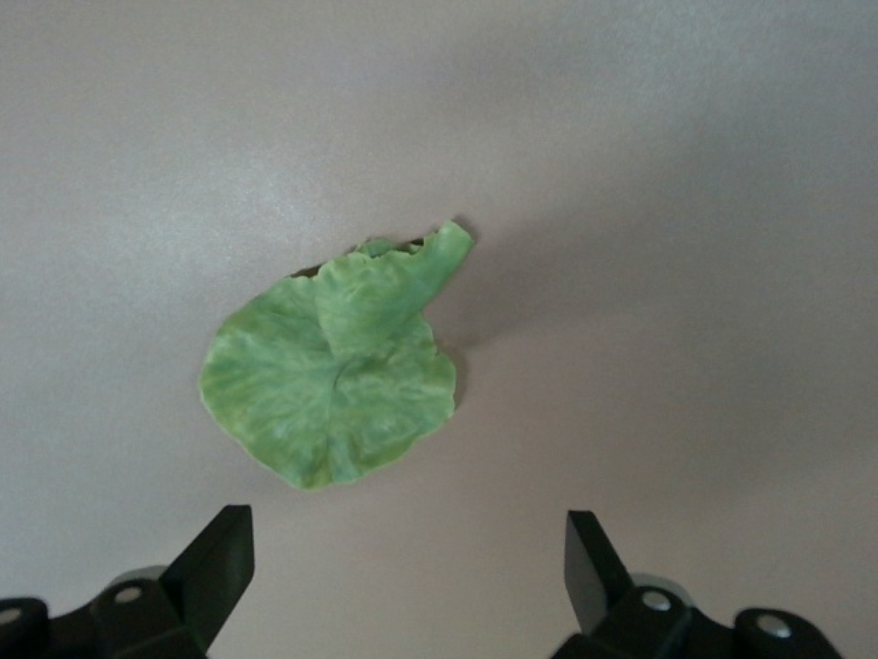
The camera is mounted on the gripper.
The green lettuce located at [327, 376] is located 10.5 cm from the end effector's fingertips.
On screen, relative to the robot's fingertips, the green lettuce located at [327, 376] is higher.
